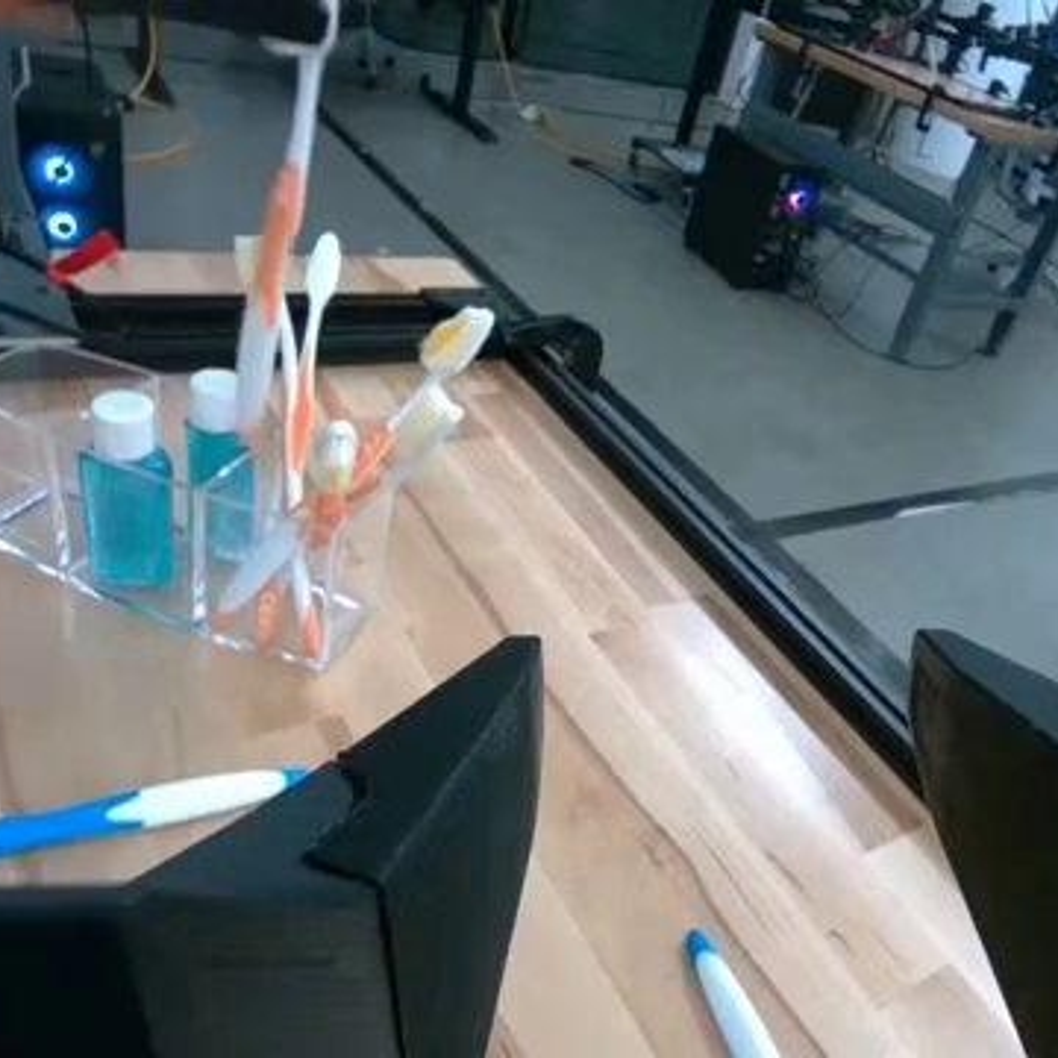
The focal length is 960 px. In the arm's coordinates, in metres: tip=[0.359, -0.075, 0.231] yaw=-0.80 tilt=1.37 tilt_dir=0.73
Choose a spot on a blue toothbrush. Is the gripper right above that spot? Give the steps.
Blue toothbrush: at (160, 806)
Where the gripper would land: below the picture
Offset right in the picture ≈ -0.142 m
Offset up in the picture ≈ 0.150 m
Picture right, in the arm's axes = (cos(yaw), sin(yaw)) = (cos(-0.80), sin(-0.80)) = (0.697, -0.717)
Picture up, in the arm's axes = (-sin(yaw), cos(yaw)) = (0.717, 0.697)
Move = offset right × picture right + offset up × picture up = -0.142 × (0.697, -0.717) + 0.150 × (0.717, 0.697) = (0.009, 0.206) m
Target = tip + move = (0.359, -0.075) + (0.009, 0.206) = (0.368, 0.131) m
Distance to move = √(0.009² + 0.206²) = 0.206 m
Lined up (within 0.02 m)? 0.206 ≥ 0.02, so no
